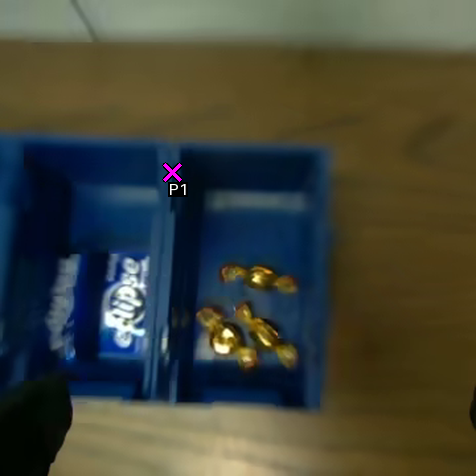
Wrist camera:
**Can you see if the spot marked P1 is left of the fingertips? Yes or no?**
Yes.

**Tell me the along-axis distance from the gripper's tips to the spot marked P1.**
14.2 centimetres.

